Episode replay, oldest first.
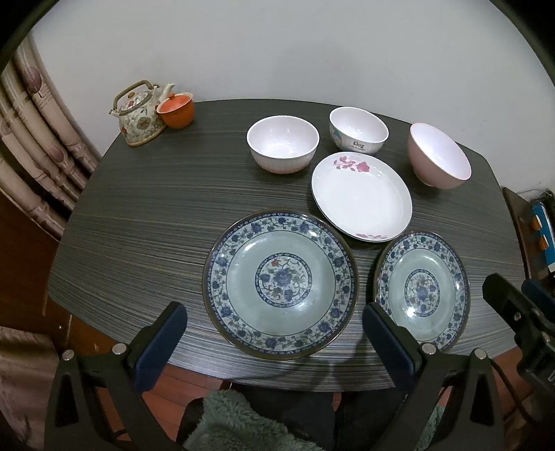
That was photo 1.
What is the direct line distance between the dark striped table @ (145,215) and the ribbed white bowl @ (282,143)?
Approx. 27.7 cm.
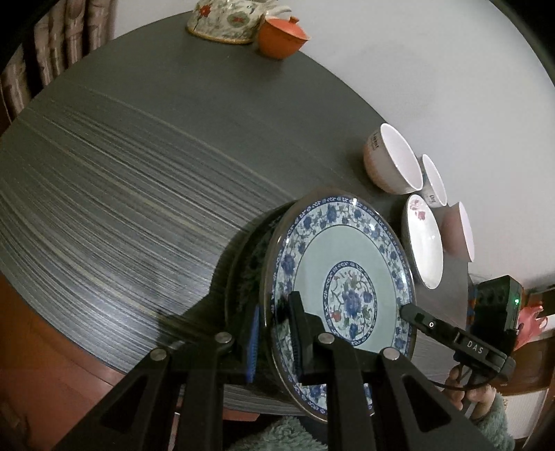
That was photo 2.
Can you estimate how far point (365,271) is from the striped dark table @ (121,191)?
Approx. 22.4 cm.
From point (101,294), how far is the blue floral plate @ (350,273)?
Approx. 20.0 cm.
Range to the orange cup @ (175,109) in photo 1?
Approx. 35.9 cm.
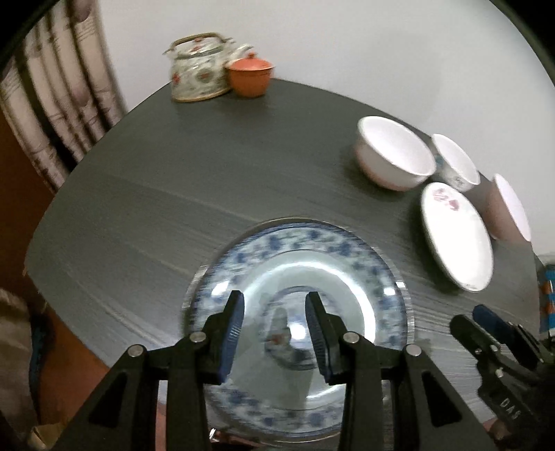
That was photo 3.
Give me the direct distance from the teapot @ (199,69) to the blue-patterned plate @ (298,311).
Approx. 40.6 cm.
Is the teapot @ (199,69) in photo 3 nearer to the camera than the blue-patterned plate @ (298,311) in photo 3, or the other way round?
The blue-patterned plate.
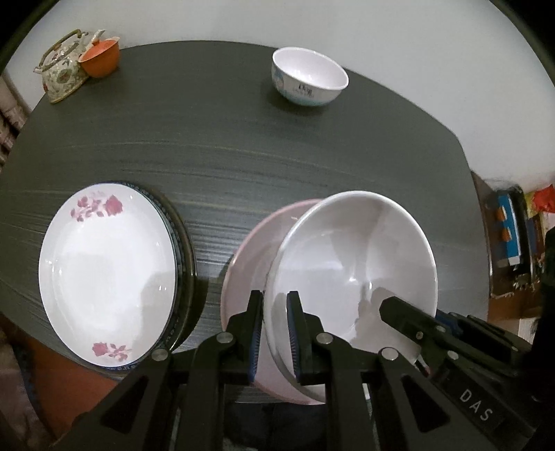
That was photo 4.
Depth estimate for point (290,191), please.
Approx. 24.0 cm.
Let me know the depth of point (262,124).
Approx. 25.6 cm.
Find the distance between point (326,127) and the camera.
Approx. 28.1 cm.
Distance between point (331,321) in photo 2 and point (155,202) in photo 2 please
Approx. 16.6 cm.
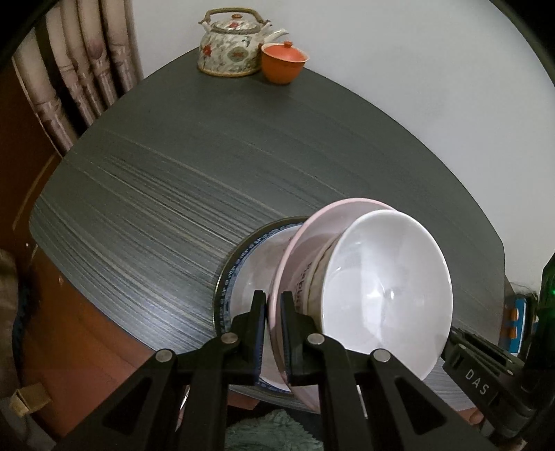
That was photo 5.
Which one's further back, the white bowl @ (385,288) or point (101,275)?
Point (101,275).
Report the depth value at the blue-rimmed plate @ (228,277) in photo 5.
Approx. 21.2 cm.
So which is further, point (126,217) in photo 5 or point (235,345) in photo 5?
Point (126,217) in photo 5.
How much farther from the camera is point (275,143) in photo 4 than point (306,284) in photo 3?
6.8 cm.
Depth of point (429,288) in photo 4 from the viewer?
Approx. 11.5 cm.
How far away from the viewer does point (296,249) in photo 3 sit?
Approx. 19.3 cm.
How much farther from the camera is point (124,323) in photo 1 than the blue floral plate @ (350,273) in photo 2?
7.3 cm.
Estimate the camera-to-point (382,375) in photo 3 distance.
Approx. 6.4 cm.
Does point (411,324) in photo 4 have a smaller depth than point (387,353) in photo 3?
No.
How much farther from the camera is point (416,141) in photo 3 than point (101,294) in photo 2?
12.6 cm.
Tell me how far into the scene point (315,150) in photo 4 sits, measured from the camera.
Approx. 26.4 cm.
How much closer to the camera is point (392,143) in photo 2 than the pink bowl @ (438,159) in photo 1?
4.7 cm.
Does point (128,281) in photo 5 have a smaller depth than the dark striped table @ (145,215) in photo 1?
Yes.
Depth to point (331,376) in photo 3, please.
Approx. 6.6 cm.
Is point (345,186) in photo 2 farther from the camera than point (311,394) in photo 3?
Yes.
